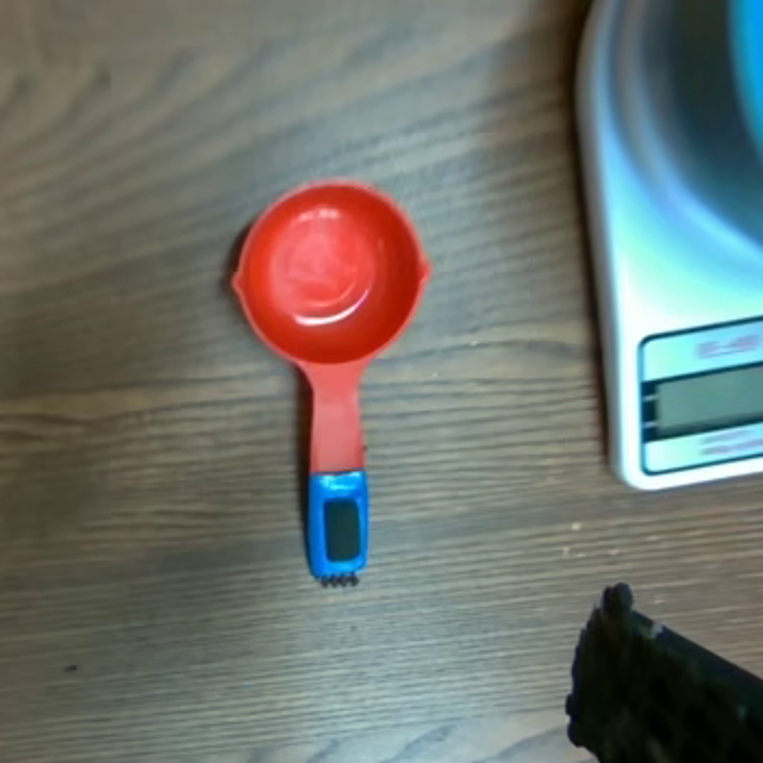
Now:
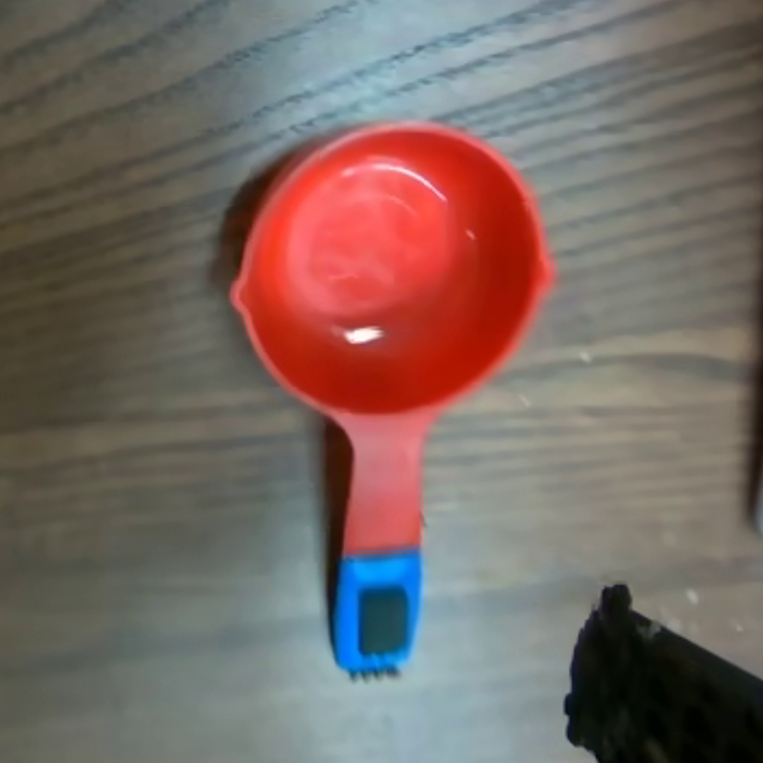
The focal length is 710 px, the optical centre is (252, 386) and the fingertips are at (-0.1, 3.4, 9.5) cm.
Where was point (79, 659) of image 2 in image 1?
[123, 573]
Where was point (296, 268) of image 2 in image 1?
[273, 273]
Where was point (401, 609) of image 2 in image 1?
[354, 519]
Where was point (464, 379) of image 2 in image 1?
[384, 339]
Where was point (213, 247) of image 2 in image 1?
[222, 269]
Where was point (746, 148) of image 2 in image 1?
[559, 206]
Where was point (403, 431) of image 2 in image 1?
[346, 375]
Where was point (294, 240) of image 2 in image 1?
[272, 257]
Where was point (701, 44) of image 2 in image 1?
[522, 144]
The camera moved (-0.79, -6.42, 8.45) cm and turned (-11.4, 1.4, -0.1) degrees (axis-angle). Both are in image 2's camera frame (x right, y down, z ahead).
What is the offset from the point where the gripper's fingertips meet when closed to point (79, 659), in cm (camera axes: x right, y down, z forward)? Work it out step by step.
Same point in image 1: (123, 573)
Lens distortion: small
With the camera's turn undone = (123, 573) rotated by (11.4, -1.4, 0.1) degrees = (109, 428)
Parallax in y = 428 − 659 = -231 px
Pixels from centre = 428 − 386 = 42 px
Depth = (focal length × move down − pixels from centre × move ahead) ÷ parallax = (710 × (-6.42) − 42 × 8.45) ÷ (-231) = (-4558.2 − 354.9) ÷ (-231) = -4913.1 ÷ (-231) = 21.3 cm
Right of the camera = (x − centre x) × depth ÷ focal length = (79 − 252) × 21.3 ÷ 710 = -5.2 cm
Down from the camera = (y − centre y) × depth ÷ focal length = (659 − 386) × 21.3 ÷ 710 = 8.2 cm
From the fingertips = (right, down, depth) − fingertips = (-5.2, 8.2, 21.3) − (-0.1, 3.4, 9.5) = (-5.1, 4.8, 11.8) cm
If I closed now, would that point be between the fingertips? no
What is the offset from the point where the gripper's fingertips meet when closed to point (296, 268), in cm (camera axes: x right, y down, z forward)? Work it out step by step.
Same point in image 1: (273, 273)
Lens distortion: small
With the camera's turn undone = (273, 273) rotated by (11.4, -1.4, 0.1) degrees = (257, 121)
Parallax in y = 121 − 268 = -147 px
Pixels from centre = 121 − 386 = -265 px
Depth = (focal length × move down − pixels from centre × move ahead) ÷ parallax = (710 × (-6.42) − (-265) × 8.45) ÷ (-147) = (-4558.2 − (-2239.25)) ÷ (-147) = -2318.95 ÷ (-147) = 15.8 cm
Right of the camera = (x − centre x) × depth ÷ focal length = (296 − 252) × 15.8 ÷ 710 = 1.0 cm
Down from the camera = (y − centre y) × depth ÷ focal length = (268 − 386) × 15.8 ÷ 710 = -2.6 cm
From the fingertips = (right, down, depth) − fingertips = (1.0, -2.6, 15.8) − (-0.1, 3.4, 9.5) = (1.1, -6.0, 6.3) cm
If I closed now, would that point be between the fingertips? no
